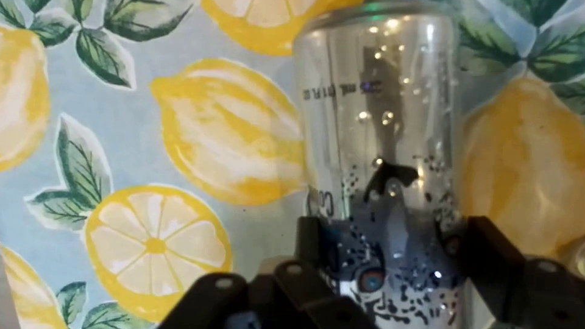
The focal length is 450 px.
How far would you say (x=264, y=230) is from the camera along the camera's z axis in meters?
0.21

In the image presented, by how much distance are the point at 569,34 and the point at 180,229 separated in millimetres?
188

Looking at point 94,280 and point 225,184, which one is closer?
point 225,184

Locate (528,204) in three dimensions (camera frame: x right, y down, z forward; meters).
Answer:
(0.098, 0.017, 0.181)

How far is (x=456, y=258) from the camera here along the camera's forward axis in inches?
5.95

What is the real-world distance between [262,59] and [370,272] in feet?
0.34

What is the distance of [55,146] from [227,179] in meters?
0.09

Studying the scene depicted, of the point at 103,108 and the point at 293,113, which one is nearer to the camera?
the point at 293,113

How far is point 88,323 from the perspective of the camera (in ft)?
0.81

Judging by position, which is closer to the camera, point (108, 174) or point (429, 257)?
point (429, 257)

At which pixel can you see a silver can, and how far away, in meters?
[384, 99], 0.142 meters

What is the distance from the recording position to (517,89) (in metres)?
0.17

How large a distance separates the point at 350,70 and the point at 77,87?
145mm

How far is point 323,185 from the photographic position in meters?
0.16

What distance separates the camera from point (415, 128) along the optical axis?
0.14m

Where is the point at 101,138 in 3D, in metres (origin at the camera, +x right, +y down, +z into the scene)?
(-0.093, -0.012, 0.224)

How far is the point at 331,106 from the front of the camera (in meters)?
0.15

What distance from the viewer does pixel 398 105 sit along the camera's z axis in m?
0.14
